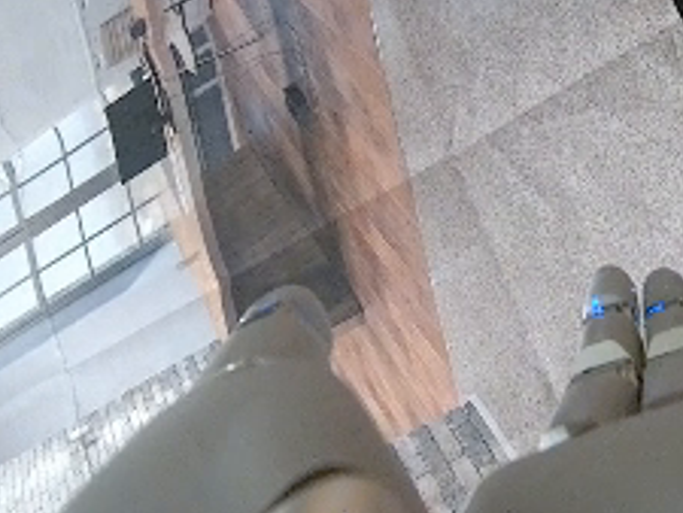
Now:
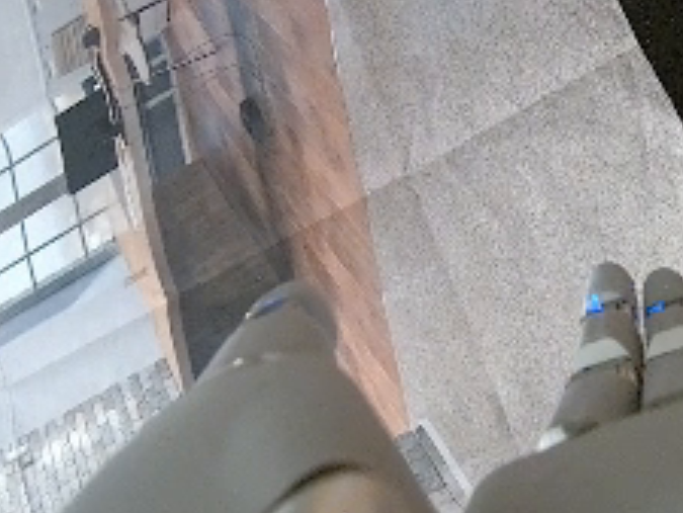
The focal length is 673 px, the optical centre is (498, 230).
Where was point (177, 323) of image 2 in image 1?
[229, 306]
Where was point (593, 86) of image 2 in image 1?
[636, 62]
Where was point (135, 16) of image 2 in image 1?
[178, 6]
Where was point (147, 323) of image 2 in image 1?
[200, 306]
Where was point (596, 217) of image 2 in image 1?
[641, 193]
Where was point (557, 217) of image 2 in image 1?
[601, 193]
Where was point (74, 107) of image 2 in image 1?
[123, 98]
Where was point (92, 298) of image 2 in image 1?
[147, 283]
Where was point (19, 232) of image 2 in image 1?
[76, 220]
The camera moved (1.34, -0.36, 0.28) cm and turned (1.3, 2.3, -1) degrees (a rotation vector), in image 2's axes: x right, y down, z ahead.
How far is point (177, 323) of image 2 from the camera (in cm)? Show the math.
Match in image 1: (229, 306)
Lens distortion: small, but non-square pixels can throw off triangulation
Depth ≈ 55.8 cm
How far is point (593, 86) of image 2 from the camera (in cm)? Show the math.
Match in image 1: (636, 62)
Lens distortion: small, but non-square pixels can throw off triangulation
Depth ≈ 50.1 cm
